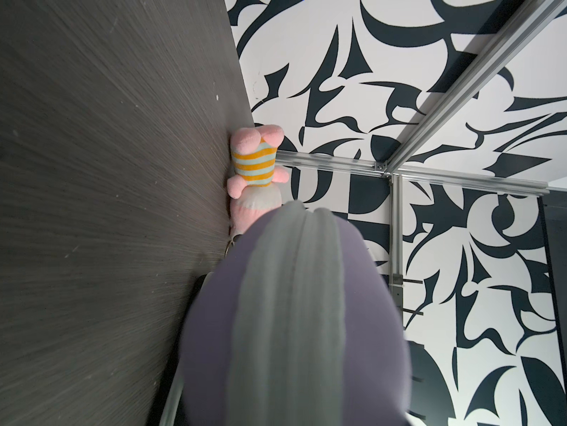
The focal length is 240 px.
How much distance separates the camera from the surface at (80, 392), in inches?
Roughly 6.5 in.
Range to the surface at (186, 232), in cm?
Roughly 29.8 cm.
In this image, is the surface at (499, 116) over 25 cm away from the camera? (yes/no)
Yes.
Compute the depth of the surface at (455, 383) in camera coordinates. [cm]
Roughly 67.1 cm.
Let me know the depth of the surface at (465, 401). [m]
Roughly 0.659 m.
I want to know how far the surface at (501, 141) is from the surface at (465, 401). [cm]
Roughly 66.4 cm.
